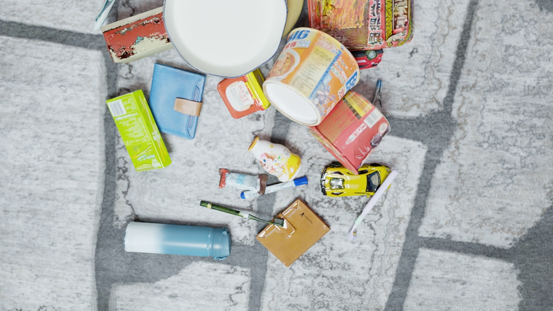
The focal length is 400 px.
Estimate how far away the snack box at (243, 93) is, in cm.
75.6
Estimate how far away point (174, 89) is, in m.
0.76
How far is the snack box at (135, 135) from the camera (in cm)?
78.2
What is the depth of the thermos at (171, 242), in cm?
84.5
